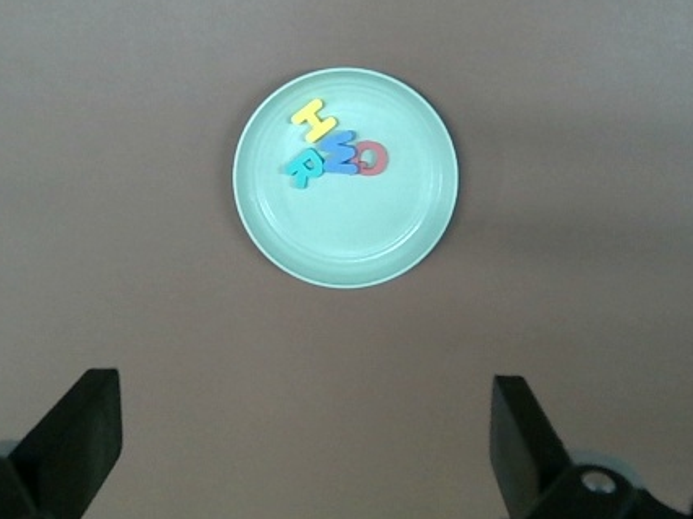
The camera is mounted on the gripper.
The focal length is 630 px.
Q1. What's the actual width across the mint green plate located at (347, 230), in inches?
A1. Approx. 7.9 inches

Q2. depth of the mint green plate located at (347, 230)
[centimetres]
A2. Approx. 58.9 centimetres

